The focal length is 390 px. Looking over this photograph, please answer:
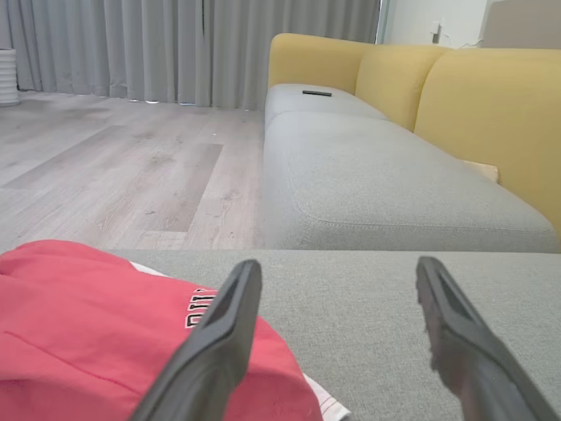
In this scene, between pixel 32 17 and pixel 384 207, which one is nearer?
pixel 384 207

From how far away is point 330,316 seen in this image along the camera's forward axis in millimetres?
338

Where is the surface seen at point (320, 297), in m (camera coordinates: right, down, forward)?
(0.038, 0.082, 0.366)

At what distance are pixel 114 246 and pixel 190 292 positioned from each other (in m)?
1.067

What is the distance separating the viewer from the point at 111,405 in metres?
0.157

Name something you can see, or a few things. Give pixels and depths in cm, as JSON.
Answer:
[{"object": "garment", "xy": [47, 347], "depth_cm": 17.5}]

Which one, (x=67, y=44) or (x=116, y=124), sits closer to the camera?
(x=116, y=124)

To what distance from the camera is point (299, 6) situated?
136.90 inches

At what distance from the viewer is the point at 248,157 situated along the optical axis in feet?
7.306

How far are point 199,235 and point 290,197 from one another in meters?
0.622

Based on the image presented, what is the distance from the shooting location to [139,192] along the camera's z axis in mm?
1623

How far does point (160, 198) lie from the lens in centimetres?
158.9

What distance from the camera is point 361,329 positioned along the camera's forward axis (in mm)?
321

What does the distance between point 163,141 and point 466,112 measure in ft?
5.716

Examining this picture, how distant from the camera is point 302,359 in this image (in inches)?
11.38

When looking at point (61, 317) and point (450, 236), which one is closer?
point (61, 317)

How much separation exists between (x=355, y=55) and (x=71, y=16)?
2.348 meters

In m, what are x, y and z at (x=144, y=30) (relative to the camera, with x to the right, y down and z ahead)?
(-1.103, -1.483, 3.489)
